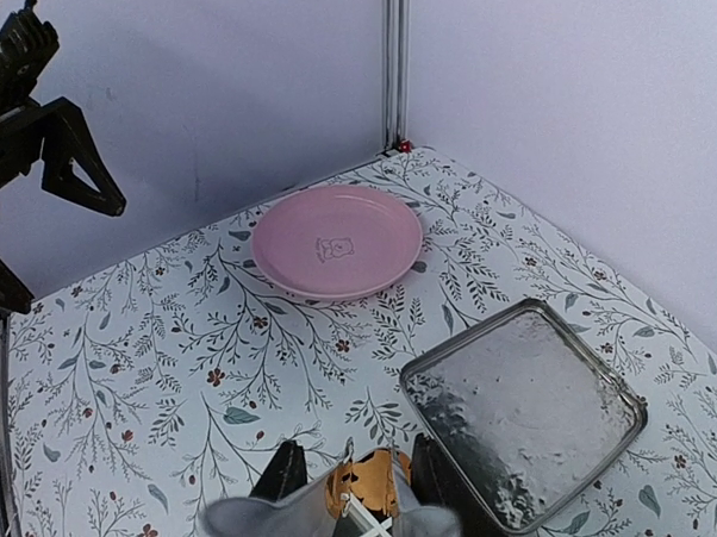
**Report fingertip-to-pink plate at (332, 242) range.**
40.2 cm.

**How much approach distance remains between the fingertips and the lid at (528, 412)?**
16.1 cm.

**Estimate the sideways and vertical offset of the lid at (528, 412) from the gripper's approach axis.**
Right: 15.2 cm, down: 17.7 cm.

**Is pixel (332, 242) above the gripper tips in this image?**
Yes.

